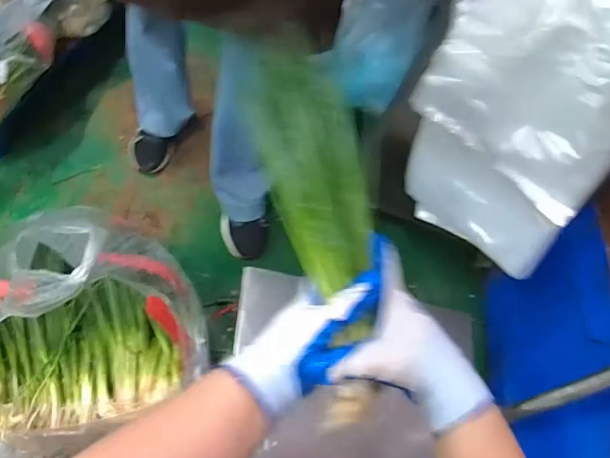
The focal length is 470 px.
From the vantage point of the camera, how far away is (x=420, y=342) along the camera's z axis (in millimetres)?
371

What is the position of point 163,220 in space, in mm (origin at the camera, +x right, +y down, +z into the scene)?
(-329, -22, 1072)

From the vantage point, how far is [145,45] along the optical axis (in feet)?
2.933

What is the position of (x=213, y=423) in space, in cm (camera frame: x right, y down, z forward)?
(-6.1, 13.5, 30.4)

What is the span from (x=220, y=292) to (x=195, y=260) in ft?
0.319

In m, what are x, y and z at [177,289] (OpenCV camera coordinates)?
(-0.209, 0.099, 0.749)

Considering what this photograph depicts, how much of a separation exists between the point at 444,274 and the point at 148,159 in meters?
0.862

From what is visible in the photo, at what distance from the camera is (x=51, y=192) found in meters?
0.990

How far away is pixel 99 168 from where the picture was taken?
1048mm

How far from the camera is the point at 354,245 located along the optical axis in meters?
0.411

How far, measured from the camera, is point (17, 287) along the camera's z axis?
21.55 inches

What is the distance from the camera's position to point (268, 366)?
35.9 cm

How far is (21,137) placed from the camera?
3.434 feet

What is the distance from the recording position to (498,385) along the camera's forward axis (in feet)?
4.017
